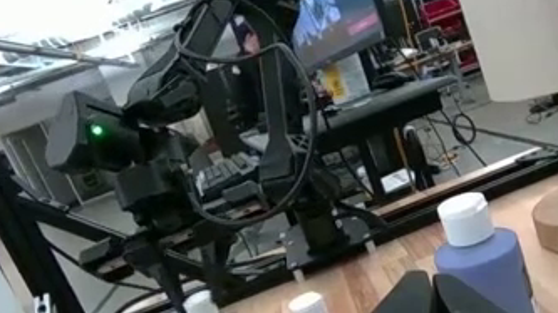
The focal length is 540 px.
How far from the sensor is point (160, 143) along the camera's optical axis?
625mm

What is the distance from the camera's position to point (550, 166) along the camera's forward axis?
29.78 inches

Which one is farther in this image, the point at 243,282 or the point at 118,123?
the point at 243,282

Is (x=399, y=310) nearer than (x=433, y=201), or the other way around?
(x=399, y=310)

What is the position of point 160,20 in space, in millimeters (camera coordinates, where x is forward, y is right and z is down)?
(4891, -955, -1120)

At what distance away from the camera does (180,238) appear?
581 millimetres

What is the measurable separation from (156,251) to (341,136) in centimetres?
74.8

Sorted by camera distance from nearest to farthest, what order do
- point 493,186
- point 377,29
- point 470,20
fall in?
point 470,20, point 493,186, point 377,29

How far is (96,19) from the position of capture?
15.763ft

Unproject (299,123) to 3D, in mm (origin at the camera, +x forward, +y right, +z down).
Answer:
(795, 32, -47)

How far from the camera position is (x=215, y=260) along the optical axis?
605 mm

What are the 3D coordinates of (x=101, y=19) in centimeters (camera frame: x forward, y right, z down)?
(481.3, -139.2, -109.5)

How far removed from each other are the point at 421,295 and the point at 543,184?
0.731m

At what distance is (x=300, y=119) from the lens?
0.802 m

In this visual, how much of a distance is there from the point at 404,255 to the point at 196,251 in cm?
26.3

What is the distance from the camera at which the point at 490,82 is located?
0.531 meters

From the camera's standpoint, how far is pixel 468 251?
1.009 feet

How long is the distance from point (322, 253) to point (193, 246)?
0.233 m

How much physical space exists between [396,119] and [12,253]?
0.838 m

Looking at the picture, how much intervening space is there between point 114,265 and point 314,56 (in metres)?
0.822

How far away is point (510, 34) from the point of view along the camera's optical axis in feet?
1.584

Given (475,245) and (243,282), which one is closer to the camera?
(475,245)

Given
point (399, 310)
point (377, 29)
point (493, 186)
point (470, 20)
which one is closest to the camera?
point (399, 310)
